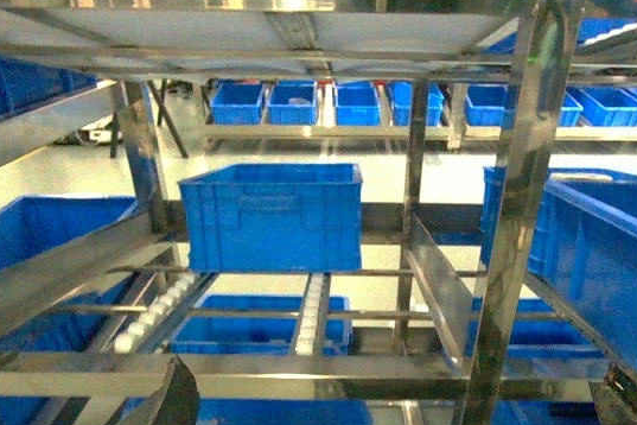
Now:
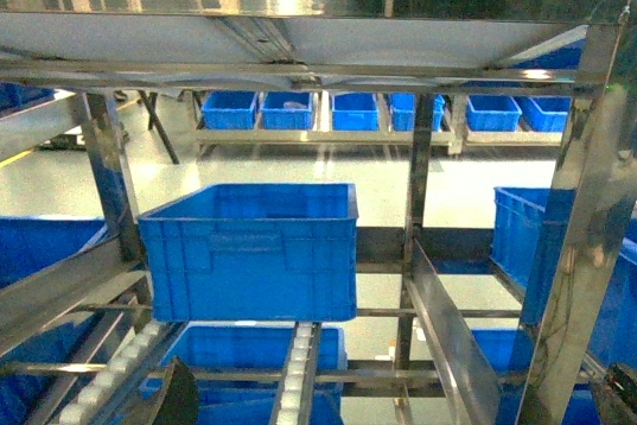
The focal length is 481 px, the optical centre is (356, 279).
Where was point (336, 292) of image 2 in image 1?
[344, 246]
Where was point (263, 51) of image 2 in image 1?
[293, 39]
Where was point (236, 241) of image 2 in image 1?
[261, 202]
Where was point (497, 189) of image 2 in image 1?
[486, 168]
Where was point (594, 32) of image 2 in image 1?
[522, 22]
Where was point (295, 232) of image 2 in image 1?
[310, 194]
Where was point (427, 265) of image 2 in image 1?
[423, 233]
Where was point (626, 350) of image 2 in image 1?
[580, 283]
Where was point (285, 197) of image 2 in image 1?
[296, 175]
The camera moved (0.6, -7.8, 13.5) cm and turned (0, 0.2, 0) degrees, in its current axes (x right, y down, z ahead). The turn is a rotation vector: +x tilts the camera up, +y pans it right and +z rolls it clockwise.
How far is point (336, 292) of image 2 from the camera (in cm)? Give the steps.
Match in image 1: (344, 246)
Lens distortion: small
Without the rotation = (344, 246) rotated by (0, -0.2, 0) degrees = (342, 246)
Shift in y = 246 - 292 = -46 px
Pixels from centre = 246 - 279 = -33 px
Depth = (focal length * move down - pixels from centre * move ahead) / shift = (481 * (-7.8) - (-33) * 13.5) / (-46) = (-3751.8 - (-445.5)) / (-46) = -3306.3 / (-46) = 71.9 cm
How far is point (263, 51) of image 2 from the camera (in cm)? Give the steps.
Match in image 1: (293, 39)
Lens distortion: small
Without the rotation = (293, 39) rotated by (0, -0.2, 0) degrees = (291, 39)
Shift in x = 291 - 263 = 28 px
Pixels from centre = 291 - 356 = -65 px
Depth = (focal length * move right - pixels from centre * move ahead) / shift = (481 * 0.6 - (-65) * 13.5) / 28 = (288.6 - (-877.5)) / 28 = 1166.1 / 28 = 41.6 cm
